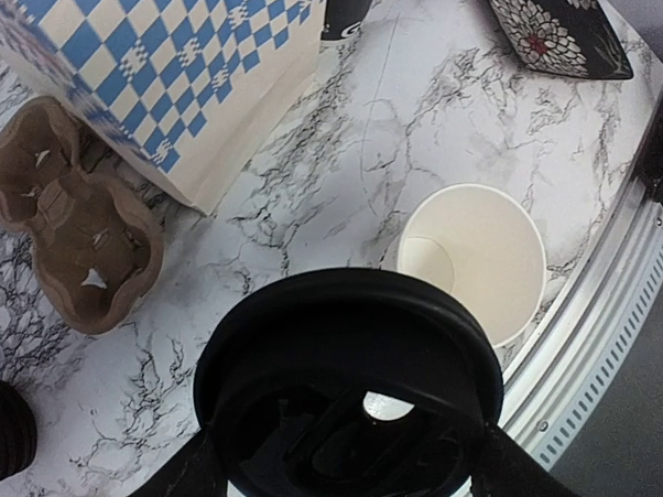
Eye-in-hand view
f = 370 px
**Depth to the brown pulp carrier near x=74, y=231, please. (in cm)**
About 24.3 cm

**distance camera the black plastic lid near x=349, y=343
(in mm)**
About 73 mm

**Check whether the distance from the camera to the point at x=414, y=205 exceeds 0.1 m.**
Yes

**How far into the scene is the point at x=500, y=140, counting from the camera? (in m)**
About 0.307 m

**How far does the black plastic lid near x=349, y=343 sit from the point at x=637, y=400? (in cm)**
About 43.4 cm

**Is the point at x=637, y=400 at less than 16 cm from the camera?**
No

